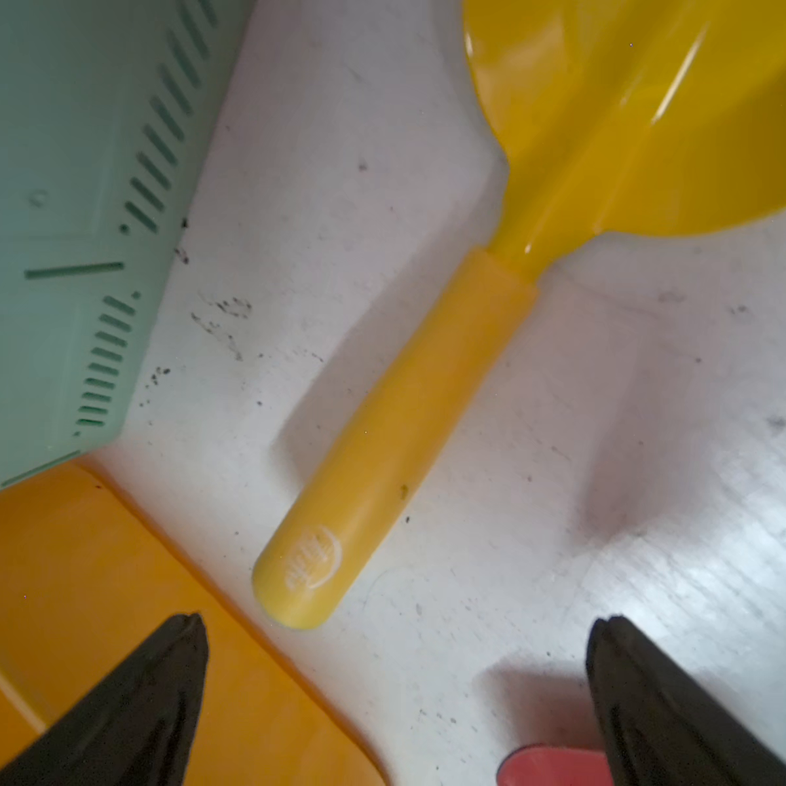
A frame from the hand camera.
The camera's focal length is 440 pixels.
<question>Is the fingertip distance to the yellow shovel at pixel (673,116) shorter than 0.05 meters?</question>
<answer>No.</answer>
